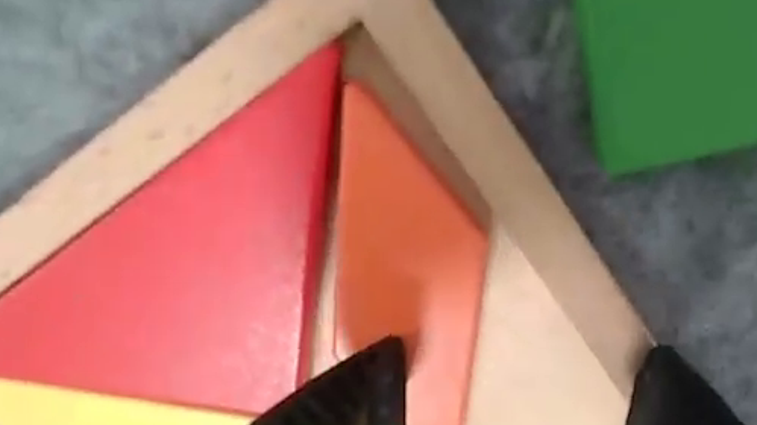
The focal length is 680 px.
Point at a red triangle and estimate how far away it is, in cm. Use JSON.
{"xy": [184, 281], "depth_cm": 12.1}
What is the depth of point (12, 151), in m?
0.121
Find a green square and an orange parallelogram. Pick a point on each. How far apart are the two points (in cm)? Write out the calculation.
Green square: at (707, 25), depth ≈ 9.8 cm
Orange parallelogram: at (410, 254), depth ≈ 11.8 cm
Difference across the image ≈ 5.4 cm
Depth difference = 11.8 - 9.8 = 2.0 cm
Distance = √(difference across the image² + depth difference²) = √(5.4² + 2.0²) = 5.8 cm
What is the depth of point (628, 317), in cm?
12.0
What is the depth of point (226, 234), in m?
0.117
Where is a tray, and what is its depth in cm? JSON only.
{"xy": [469, 72], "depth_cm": 10.4}
